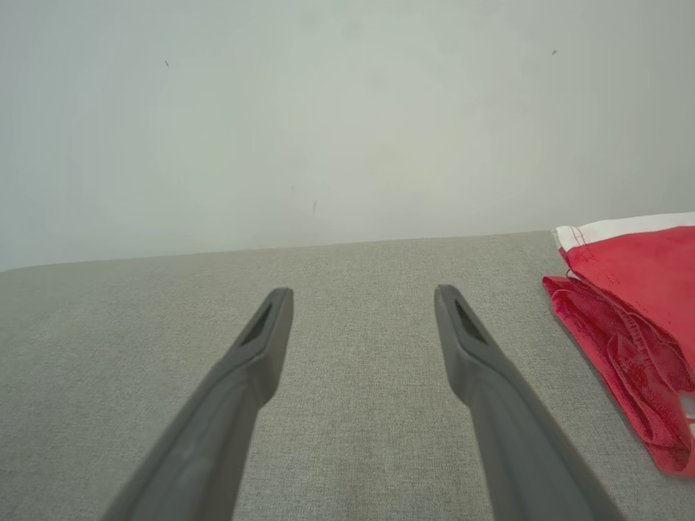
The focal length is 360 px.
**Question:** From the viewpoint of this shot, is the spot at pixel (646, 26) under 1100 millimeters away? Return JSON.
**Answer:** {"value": true}

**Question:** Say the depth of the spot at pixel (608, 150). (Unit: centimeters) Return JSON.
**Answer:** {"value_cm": 54.1}

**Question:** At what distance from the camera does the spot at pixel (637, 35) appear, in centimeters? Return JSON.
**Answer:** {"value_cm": 46.8}

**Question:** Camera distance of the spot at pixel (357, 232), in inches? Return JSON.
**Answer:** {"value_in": 25.9}

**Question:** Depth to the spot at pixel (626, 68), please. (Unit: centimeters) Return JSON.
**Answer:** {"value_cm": 48.8}

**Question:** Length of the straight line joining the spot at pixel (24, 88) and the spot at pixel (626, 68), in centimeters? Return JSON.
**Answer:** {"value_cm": 93.7}

